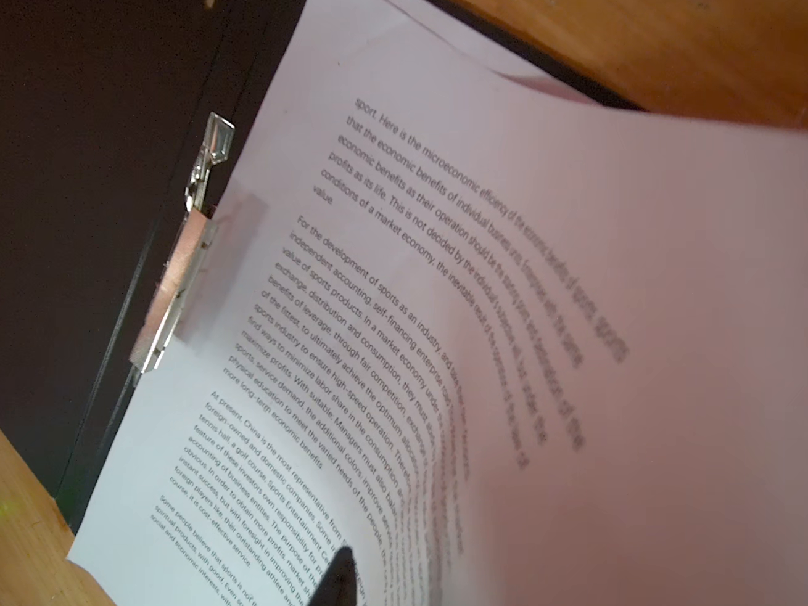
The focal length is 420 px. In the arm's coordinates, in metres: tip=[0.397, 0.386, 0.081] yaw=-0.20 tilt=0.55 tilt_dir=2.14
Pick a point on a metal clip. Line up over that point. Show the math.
Metal clip: at (197, 230)
Where the gripper would land: (476, 470)
Offset right in the image ≈ -0.105 m
Offset up in the image ≈ 0.081 m
Image right, in the arm's axes = (cos(yaw), sin(yaw)) = (cos(-0.20), sin(-0.20)) = (0.980, -0.199)
Image up, in the arm's axes = (-sin(yaw), cos(yaw)) = (0.199, 0.980)
Move = offset right × image right + offset up × image up = -0.105 × (0.980, -0.199) + 0.081 × (0.199, 0.980) = (-0.087, 0.100) m
Target = tip + move = (0.397, 0.386) + (-0.087, 0.100) = (0.310, 0.486) m
Length of the move = √((-0.087)² + 0.100²) = 0.133 m
Lined up already (within 0.02 m)? 0.133 ≥ 0.02, so no
